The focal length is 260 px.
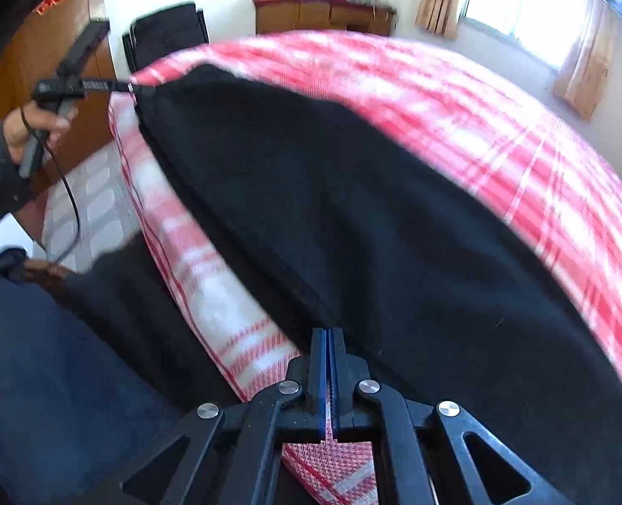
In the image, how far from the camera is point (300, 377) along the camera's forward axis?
3.38 inches

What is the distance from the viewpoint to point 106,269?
184 mm

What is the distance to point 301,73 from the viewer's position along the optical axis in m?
0.323

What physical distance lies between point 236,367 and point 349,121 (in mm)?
215

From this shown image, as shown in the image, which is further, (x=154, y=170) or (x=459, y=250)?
(x=154, y=170)

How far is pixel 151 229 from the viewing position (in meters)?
0.179

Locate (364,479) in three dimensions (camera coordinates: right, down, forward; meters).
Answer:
(0.023, 0.101, 0.080)

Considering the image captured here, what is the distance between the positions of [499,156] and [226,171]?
0.996 feet

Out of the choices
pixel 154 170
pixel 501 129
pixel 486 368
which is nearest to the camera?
pixel 486 368

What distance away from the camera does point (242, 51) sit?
0.391 m

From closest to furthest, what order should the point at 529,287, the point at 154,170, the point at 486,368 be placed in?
1. the point at 486,368
2. the point at 529,287
3. the point at 154,170

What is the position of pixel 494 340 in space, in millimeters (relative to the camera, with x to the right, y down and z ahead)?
(106, 50, 116)

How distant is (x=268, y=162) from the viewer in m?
0.190

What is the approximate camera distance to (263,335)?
0.128 metres

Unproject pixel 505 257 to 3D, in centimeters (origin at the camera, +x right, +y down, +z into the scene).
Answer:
(13.5, 0.2, 14.3)

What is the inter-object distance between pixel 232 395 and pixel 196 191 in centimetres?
14.4

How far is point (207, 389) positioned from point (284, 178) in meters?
0.148

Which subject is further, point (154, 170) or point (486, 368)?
point (154, 170)

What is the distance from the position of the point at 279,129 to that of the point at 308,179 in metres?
0.069

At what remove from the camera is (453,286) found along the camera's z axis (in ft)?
0.446

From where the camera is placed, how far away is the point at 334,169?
0.602ft

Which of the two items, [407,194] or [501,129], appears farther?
[501,129]

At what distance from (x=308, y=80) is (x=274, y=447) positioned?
388 millimetres
